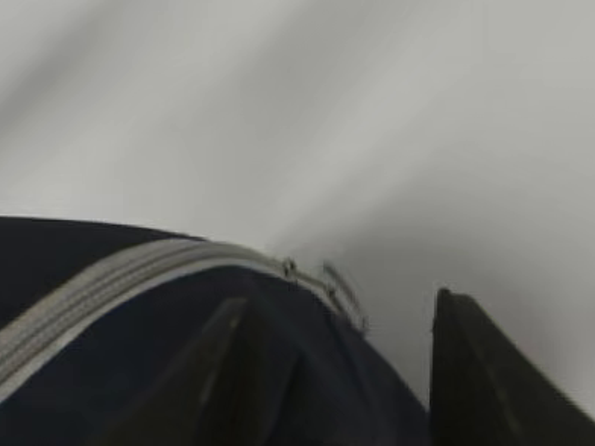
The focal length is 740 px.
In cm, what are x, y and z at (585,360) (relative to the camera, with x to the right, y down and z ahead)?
(11.1, 5.3, 28.4)

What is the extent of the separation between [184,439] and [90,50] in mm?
425

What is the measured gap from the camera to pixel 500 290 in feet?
1.01

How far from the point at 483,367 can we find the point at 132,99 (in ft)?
1.24

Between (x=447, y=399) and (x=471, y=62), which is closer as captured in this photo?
(x=447, y=399)

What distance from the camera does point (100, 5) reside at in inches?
18.91

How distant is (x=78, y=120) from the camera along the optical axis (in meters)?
0.45

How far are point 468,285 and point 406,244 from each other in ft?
0.11

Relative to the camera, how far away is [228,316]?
10.9cm

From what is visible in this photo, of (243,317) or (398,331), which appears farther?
(398,331)

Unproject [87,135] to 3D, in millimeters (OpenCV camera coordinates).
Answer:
(-122, -51, 443)

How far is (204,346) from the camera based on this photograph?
10.1 cm

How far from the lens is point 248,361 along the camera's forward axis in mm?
106

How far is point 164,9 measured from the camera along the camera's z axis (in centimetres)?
45.5

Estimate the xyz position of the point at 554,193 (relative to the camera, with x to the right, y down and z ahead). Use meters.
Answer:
(0.110, -0.013, 0.313)

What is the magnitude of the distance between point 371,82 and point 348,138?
3.3cm

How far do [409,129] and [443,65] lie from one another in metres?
0.04

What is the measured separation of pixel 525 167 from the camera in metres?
0.32

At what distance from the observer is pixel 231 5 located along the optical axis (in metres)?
0.43

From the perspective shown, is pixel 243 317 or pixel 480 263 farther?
pixel 480 263
